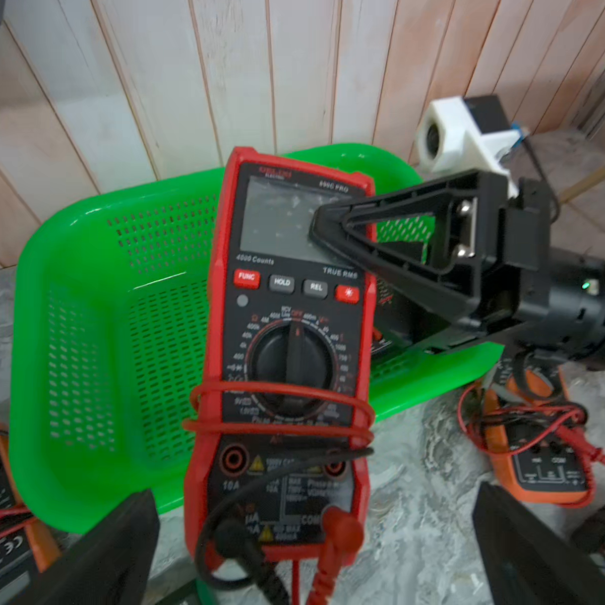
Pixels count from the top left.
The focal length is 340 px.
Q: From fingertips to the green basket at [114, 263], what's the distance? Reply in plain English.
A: The green basket is 0.343 m away.
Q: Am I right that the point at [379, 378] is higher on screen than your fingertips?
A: Yes.
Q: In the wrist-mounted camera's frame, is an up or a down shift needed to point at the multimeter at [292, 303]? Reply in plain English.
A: Should be up.
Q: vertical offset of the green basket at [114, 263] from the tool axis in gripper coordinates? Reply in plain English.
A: The TCP, moving up or down in the tool frame to center on the green basket at [114, 263], needs to go 0.030 m down.
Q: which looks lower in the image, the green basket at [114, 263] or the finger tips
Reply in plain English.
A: The finger tips are lower in the image.
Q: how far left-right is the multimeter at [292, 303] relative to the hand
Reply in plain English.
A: For the multimeter at [292, 303]: 0.011 m to the left.
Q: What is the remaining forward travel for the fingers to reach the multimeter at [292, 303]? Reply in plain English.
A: Roughly 0.073 m ahead of the tips.
